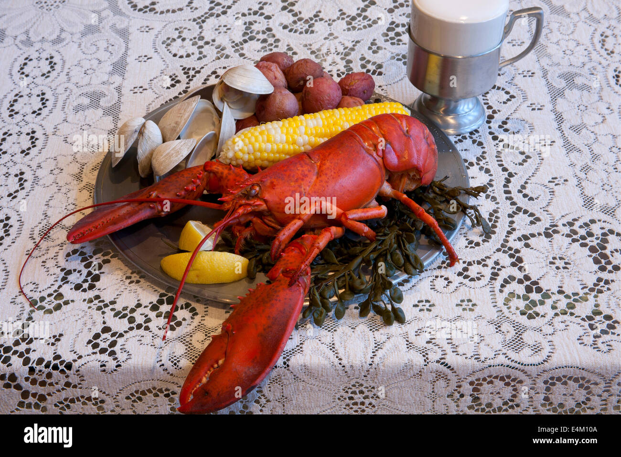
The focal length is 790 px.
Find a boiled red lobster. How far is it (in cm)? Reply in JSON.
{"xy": [267, 216], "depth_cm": 71.4}
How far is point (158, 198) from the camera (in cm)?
70.8
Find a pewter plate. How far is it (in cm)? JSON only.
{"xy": [168, 228], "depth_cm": 72.0}
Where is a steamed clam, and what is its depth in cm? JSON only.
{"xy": [241, 90], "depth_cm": 75.7}
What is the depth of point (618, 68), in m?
0.883
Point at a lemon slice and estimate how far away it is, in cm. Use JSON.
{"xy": [206, 266], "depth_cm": 66.6}
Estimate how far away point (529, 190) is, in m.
0.769
